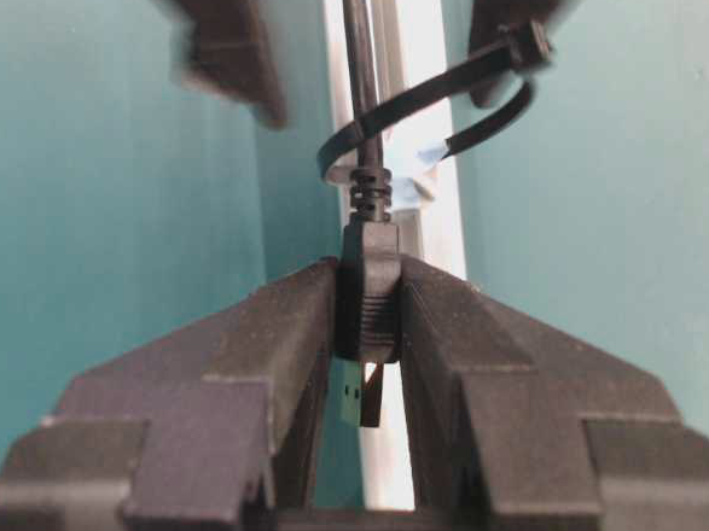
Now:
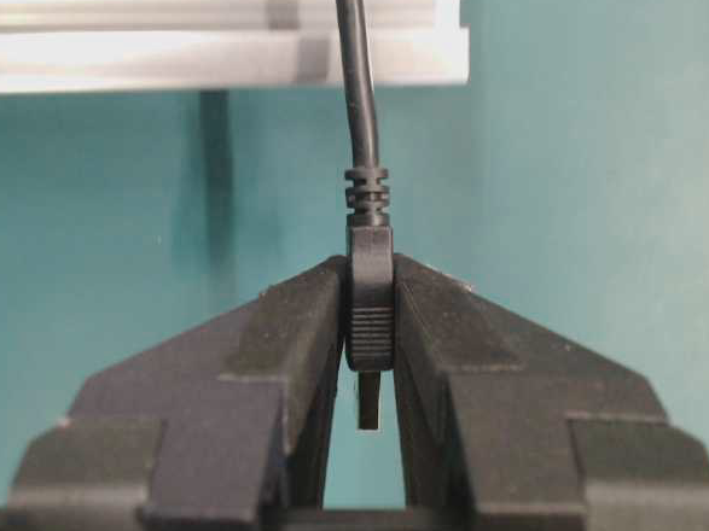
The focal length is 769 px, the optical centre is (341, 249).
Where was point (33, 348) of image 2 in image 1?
out of view
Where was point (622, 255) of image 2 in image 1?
out of view
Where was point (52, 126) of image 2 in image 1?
out of view
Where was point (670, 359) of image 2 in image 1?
out of view
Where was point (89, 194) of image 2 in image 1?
out of view
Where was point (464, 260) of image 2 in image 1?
out of view
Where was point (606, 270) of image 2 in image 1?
out of view
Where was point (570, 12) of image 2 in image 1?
out of view
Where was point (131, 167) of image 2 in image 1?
out of view
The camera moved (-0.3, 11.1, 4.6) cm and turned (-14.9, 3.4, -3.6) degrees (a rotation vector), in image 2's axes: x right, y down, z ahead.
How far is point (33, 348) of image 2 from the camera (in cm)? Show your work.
Match in image 1: out of view, so can't triangulate
Depth ≈ 19.0 cm
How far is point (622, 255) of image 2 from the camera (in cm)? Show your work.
Match in image 1: out of view, so can't triangulate
Depth ≈ 19.9 cm
